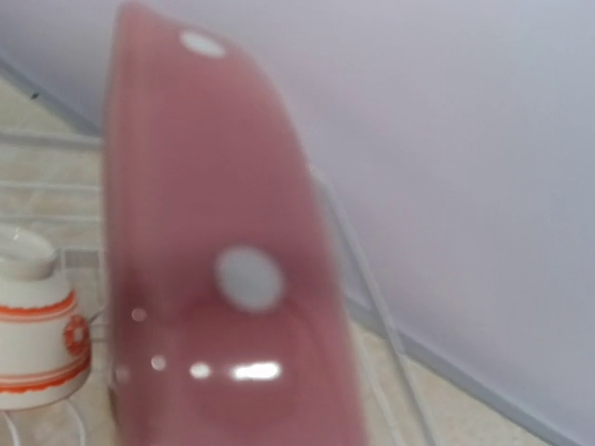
how much farther is the surface at x=472, y=404 compared to the surface at x=515, y=245
1. 0.072 m
2. 0.043 m
3. 0.026 m
4. 0.120 m
Answer:
1
Estimate the camera's range to the surface at x=88, y=283.
1. 0.343 m
2. 0.095 m
3. 0.181 m
Answer:
1
Checking: how far is the surface at x=442, y=267 from my camera right now?
1. 0.442 m
2. 0.269 m
Answer:
1
How far is the surface at x=568, y=61 from me, looking through this camera?
1. 0.101 m
2. 0.174 m
3. 0.301 m
Answer:
3
